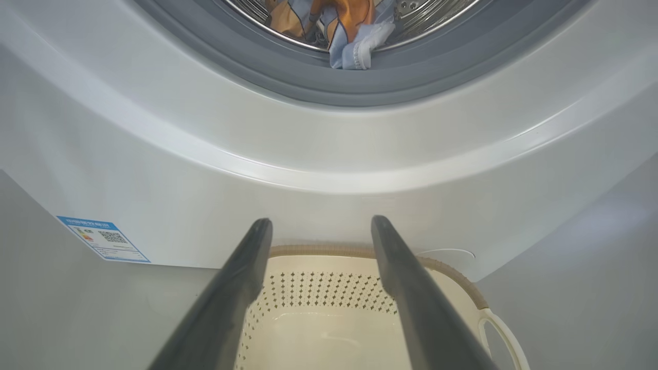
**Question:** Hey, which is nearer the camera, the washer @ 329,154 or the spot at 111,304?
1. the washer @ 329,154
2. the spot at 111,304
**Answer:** 1. the washer @ 329,154

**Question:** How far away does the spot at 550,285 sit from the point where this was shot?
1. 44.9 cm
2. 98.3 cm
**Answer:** 1. 44.9 cm

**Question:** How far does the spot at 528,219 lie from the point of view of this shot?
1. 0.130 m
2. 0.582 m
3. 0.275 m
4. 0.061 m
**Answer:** 3. 0.275 m

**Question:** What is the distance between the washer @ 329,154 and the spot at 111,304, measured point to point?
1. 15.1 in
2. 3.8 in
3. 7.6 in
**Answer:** 1. 15.1 in

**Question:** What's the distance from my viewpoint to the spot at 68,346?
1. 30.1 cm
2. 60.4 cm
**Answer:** 1. 30.1 cm

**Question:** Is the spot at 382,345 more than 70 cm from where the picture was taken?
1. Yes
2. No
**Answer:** 2. No

